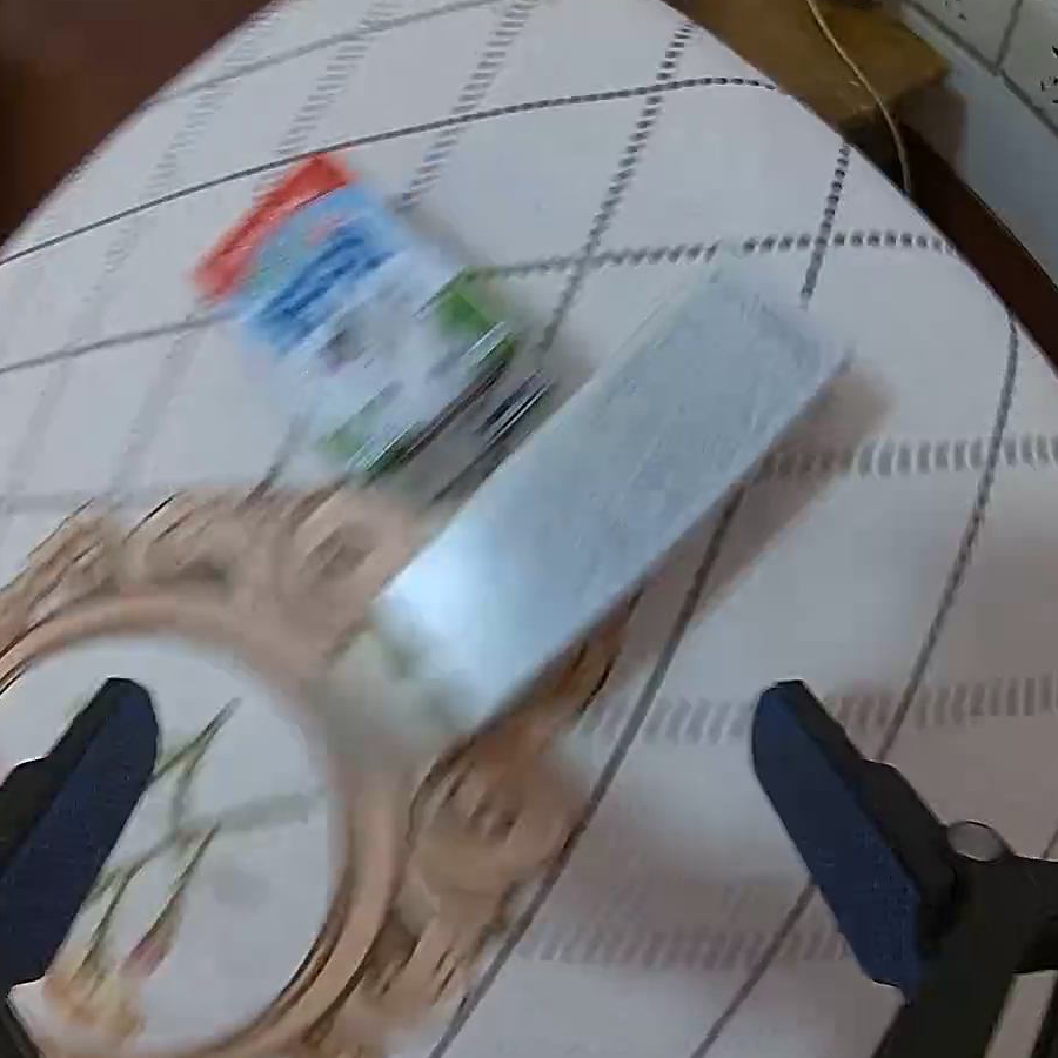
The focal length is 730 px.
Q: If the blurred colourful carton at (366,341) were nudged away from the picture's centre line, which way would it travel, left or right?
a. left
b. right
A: a. left
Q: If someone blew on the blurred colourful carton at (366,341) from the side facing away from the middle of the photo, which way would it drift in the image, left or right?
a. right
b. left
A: a. right
